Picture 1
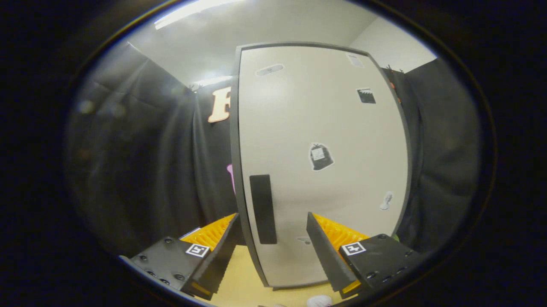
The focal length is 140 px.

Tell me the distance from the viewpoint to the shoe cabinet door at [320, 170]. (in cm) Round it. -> 23 cm.
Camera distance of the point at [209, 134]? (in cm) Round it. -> 85 cm.
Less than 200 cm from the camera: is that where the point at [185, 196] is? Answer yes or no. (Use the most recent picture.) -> Yes.
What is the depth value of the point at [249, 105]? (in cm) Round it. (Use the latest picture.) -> 24 cm.
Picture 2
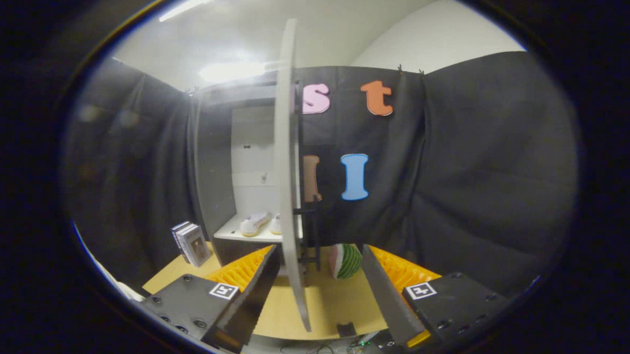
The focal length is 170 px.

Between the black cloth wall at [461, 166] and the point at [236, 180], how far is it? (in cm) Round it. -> 116 cm.
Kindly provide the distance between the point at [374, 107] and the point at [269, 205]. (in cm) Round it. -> 89 cm.
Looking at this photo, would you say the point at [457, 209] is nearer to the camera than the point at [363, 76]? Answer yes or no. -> Yes.
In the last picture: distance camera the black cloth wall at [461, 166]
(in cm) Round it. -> 67 cm.
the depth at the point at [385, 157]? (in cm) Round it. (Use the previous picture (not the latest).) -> 22 cm.
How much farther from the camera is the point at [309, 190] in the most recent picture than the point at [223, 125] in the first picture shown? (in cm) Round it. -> 22 cm.
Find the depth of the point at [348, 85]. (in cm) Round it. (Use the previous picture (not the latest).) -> 22 cm.
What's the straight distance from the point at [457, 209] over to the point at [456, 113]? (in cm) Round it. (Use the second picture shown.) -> 60 cm.
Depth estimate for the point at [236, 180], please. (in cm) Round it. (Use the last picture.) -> 83 cm.
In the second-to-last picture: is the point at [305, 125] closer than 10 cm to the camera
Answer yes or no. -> No.
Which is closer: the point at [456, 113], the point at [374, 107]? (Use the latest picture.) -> The point at [456, 113].
